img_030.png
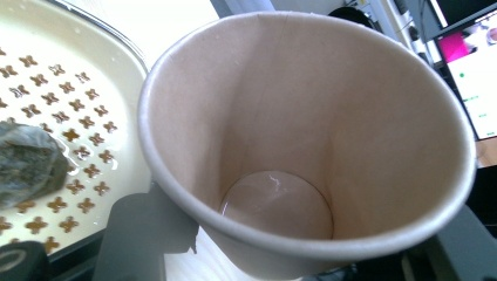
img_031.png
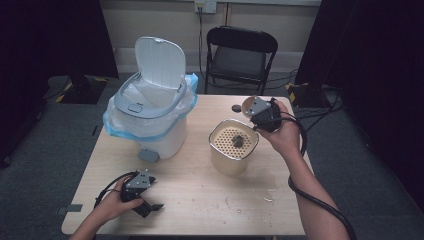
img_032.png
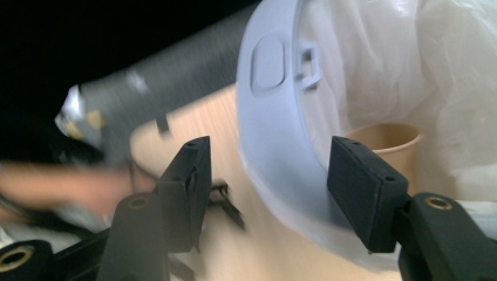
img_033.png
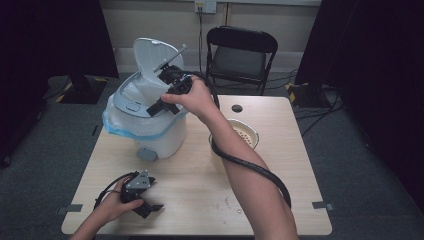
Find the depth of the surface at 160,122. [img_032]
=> 496 millimeters.
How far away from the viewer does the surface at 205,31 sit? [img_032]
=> 1541 millimeters.
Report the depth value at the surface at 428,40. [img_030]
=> 1238 millimeters.
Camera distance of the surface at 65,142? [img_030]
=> 135 millimeters.
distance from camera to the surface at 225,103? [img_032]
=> 471 millimeters.
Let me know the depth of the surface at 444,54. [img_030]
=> 1222 millimeters.
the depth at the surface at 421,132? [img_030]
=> 72 millimeters.
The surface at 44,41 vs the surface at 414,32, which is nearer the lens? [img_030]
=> The surface at 44,41.
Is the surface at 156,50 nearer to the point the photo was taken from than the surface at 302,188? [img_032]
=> Nope.
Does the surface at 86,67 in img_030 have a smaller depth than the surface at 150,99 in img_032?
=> Yep.
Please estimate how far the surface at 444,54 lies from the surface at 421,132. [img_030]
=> 1519 millimeters.
